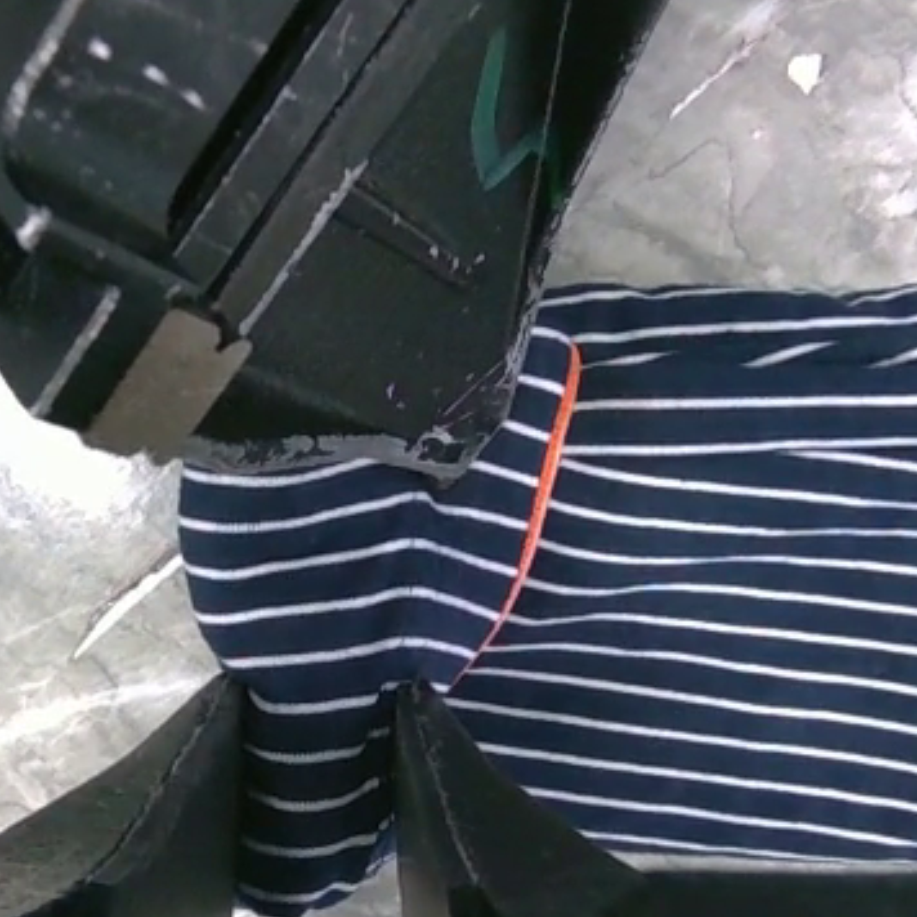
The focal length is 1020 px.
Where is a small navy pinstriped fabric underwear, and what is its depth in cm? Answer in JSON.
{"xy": [789, 578], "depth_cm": 15.9}
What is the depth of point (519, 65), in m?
0.091
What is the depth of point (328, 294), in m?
0.090
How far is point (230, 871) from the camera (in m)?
0.127
